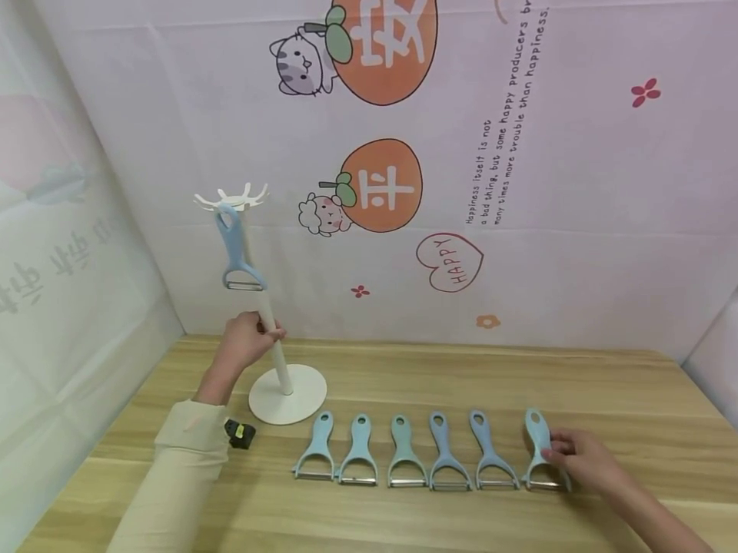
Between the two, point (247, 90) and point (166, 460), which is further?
point (247, 90)

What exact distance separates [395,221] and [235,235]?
260 mm

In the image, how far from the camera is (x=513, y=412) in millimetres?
607

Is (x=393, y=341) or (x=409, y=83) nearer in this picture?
(x=409, y=83)

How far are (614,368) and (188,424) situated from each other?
2.402 feet

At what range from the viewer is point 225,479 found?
20.71 inches

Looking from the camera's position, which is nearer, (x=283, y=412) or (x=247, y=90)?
(x=247, y=90)

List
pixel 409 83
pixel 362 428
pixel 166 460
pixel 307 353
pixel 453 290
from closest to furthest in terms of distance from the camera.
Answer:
pixel 166 460, pixel 409 83, pixel 362 428, pixel 453 290, pixel 307 353

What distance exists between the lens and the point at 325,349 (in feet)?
2.483

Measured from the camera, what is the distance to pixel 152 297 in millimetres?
693

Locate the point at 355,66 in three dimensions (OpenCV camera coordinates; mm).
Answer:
(-17, -284, 443)

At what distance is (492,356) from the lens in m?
0.738

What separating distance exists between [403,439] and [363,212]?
0.401 metres

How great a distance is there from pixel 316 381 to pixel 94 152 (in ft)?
1.778

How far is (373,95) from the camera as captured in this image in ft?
1.523

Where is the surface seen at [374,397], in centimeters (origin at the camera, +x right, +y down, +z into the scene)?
(0.8, 23.7, 64.4)

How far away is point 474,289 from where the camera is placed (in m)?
0.672

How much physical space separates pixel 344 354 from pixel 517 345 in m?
0.359

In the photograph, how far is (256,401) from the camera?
64.5 cm

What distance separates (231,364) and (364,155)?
0.360 m

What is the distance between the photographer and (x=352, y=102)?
0.470 metres

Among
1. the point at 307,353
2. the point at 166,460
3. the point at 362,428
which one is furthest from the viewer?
the point at 307,353

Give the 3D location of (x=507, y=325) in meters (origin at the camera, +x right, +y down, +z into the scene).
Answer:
(0.272, 0.106, 0.728)
